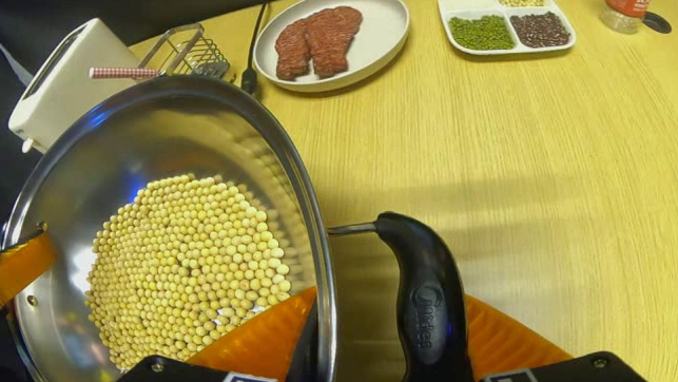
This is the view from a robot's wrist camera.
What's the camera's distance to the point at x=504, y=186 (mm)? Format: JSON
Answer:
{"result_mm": 262}
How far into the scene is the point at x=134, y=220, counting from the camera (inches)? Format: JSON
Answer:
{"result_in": 8.7}
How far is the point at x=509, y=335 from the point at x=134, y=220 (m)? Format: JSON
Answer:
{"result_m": 0.246}
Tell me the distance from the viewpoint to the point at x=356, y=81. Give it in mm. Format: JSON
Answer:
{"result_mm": 350}
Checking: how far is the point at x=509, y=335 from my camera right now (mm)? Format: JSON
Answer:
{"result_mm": 91}
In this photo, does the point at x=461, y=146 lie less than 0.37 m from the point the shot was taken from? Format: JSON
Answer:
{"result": true}
